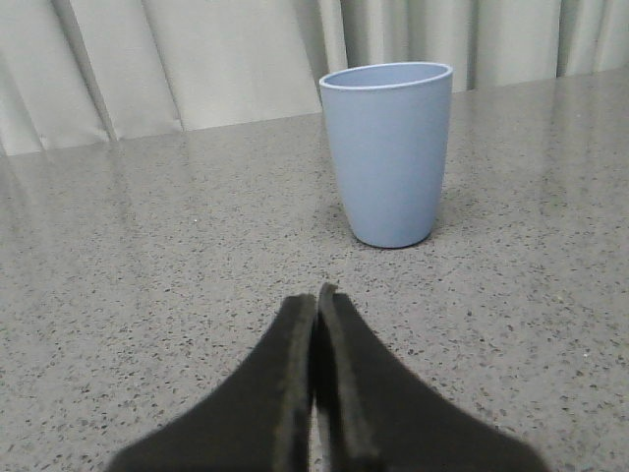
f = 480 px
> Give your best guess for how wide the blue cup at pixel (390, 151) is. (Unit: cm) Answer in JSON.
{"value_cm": 6.8}
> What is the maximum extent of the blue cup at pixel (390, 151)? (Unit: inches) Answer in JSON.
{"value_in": 4.8}
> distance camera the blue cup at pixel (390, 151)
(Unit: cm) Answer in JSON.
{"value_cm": 27.2}
